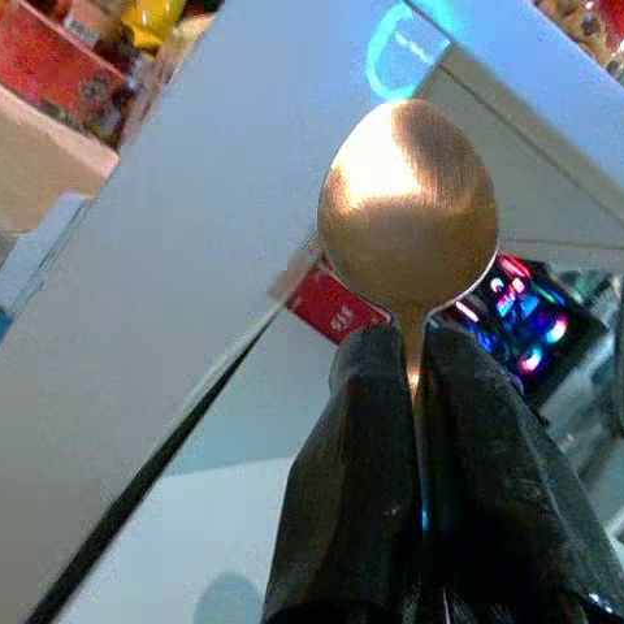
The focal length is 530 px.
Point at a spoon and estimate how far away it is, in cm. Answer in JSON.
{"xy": [406, 221], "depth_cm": 11.4}
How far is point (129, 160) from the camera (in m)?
0.244
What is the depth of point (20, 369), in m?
0.262
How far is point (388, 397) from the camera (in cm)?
7.2
